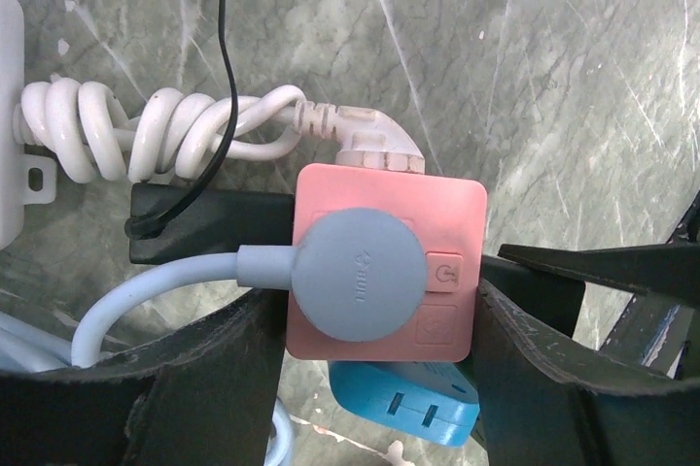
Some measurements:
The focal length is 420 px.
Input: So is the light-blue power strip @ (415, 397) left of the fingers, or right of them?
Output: Right.
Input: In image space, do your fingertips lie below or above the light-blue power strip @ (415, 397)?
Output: Above.
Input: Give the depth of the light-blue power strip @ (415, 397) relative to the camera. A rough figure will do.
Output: ~14 cm.
